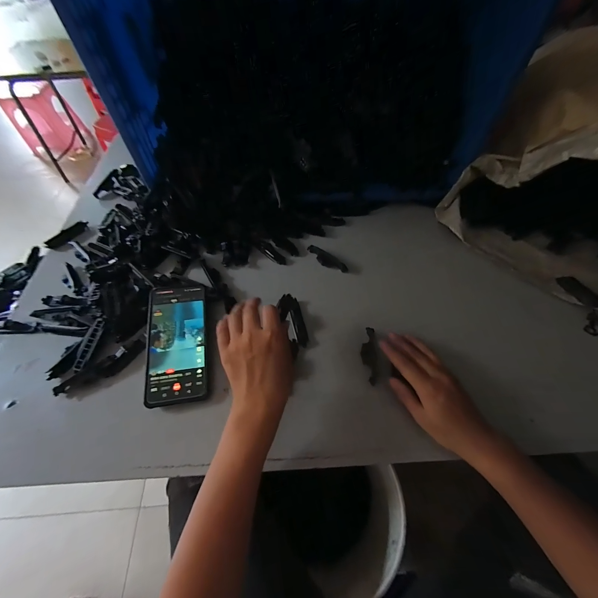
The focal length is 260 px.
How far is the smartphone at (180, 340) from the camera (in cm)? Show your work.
Opposite edges: (175, 287), (175, 404)
Physical span across the view: about 16.4 cm
Span in pixels = 404 - 287 = 117 px
Distance = focal length * physical span / span in pixels = 260 * 16.4 / 117 = 36.4 cm
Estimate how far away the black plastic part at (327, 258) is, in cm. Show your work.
Opposite edges: (306, 248), (348, 270)
Physical span across the view: about 8.4 cm
Span in pixels = sqrt((348 - 306)^2 + (270 - 248)^2) = 47 px
Distance = focal length * physical span / span in pixels = 260 * 8.4 / 47 = 46.5 cm
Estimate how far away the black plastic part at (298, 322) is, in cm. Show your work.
Opposite edges: (293, 298), (305, 347)
Physical span across the view: about 7.7 cm
Span in pixels = sqrt((305 - 293)^2 + (347 - 298)^2) = 50 px
Distance = focal length * physical span / span in pixels = 260 * 7.7 / 50 = 40.0 cm
